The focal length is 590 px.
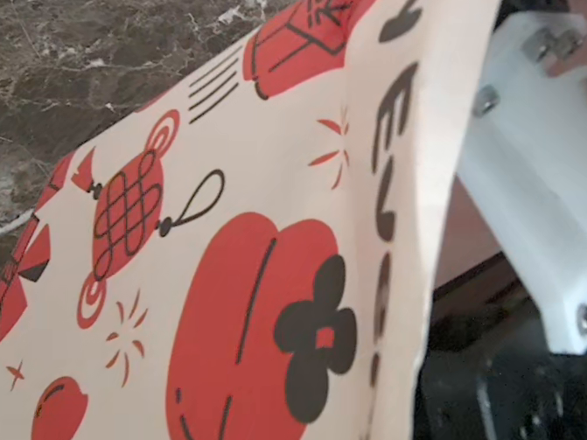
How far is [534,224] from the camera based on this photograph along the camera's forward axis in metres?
0.115

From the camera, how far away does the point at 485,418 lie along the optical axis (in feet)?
0.327

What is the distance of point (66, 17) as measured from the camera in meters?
0.413

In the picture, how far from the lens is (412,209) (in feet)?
0.299

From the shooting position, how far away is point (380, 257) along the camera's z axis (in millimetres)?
98

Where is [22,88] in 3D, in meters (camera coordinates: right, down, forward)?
(-0.168, -0.079, 0.389)

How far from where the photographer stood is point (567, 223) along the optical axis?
0.116m

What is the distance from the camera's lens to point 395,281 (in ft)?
0.304

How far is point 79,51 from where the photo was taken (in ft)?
1.322

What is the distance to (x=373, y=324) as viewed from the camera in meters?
0.097
